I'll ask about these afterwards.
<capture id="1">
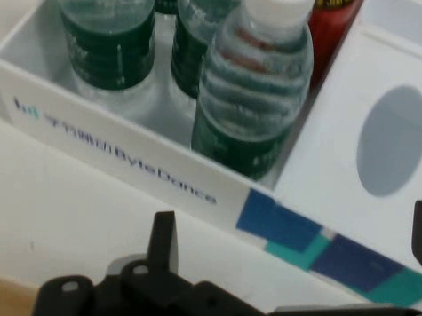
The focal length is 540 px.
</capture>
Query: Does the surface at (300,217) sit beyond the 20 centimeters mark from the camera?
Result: yes
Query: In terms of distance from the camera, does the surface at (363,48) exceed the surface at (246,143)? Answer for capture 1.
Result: yes
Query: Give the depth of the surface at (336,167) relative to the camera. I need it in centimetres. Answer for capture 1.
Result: 32.5 centimeters
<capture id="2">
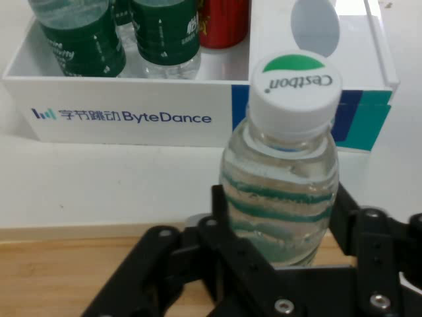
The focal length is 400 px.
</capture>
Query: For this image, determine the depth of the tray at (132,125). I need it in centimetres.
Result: 34.5 centimeters
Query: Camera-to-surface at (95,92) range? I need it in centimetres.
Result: 31.9 centimeters
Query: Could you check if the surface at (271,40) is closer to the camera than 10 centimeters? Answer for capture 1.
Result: no
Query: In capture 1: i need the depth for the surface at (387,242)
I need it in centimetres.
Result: 30.8 centimeters
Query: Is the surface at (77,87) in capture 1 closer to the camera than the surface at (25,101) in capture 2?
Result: no
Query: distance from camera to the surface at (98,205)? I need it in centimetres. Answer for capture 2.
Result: 32.9 centimeters
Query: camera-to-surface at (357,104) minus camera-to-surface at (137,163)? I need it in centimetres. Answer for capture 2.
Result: -6.4 centimeters
